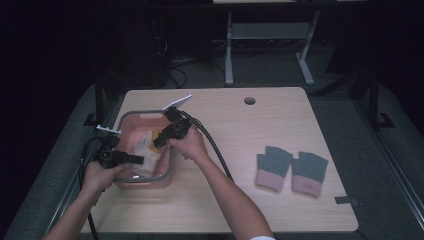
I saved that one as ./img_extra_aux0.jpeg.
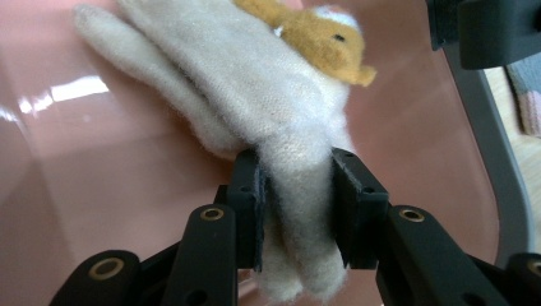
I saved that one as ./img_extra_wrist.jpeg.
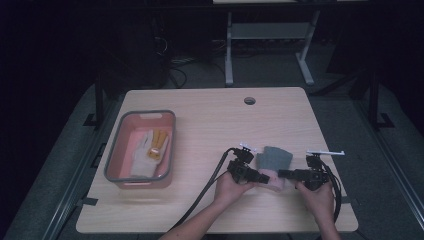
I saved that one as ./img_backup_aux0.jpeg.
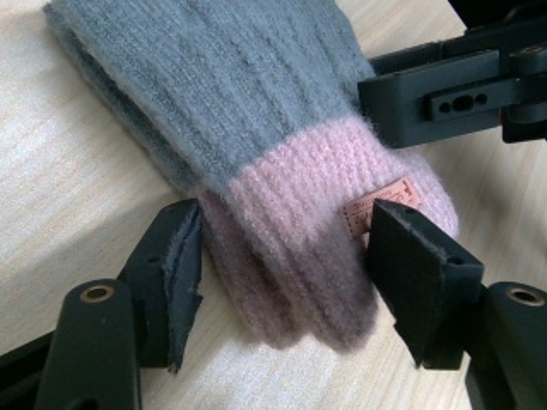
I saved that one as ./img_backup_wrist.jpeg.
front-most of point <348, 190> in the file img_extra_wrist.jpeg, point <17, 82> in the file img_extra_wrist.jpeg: point <348, 190> in the file img_extra_wrist.jpeg
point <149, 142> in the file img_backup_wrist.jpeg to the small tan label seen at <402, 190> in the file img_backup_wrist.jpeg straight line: 3.2 in
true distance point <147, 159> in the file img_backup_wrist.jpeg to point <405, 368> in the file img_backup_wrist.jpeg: 4.7 in
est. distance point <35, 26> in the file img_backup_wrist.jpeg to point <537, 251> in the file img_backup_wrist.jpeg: 10.6 in
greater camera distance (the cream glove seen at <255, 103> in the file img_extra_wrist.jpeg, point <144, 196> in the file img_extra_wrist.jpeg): point <144, 196> in the file img_extra_wrist.jpeg
